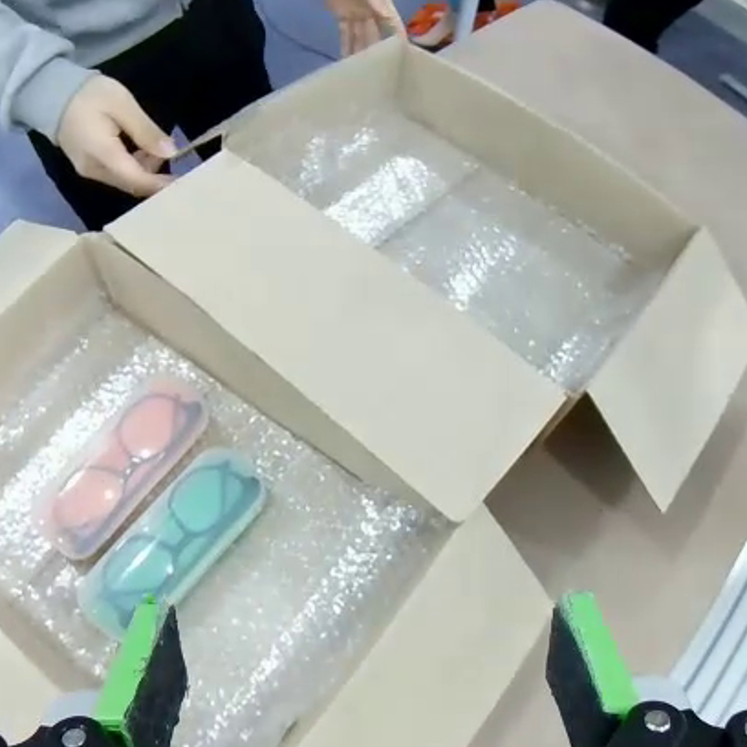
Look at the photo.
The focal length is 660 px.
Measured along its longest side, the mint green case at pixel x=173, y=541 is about 6 in.
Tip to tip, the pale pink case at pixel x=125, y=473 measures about 6 in.
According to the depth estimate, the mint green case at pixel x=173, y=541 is 18 in from the camera.
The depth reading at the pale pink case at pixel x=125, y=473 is 20 in.
